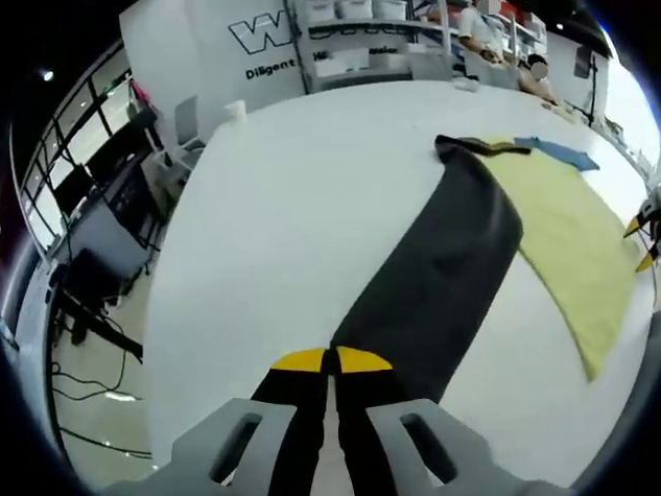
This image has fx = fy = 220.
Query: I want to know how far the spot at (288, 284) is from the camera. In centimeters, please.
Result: 19.2 centimetres.
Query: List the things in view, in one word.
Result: Cloths, table, gripper, shelves, chair, people, cables
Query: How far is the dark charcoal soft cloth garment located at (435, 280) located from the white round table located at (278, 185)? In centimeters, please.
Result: 24.4 centimetres.
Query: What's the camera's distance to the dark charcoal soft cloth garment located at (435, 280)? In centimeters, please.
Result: 14.4 centimetres.
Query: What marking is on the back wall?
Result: The wall has a large dark W-like logo with the word "Diligent" below it.
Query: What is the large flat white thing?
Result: It is a table.
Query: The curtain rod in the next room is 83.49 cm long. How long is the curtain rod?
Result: 83.49 cm
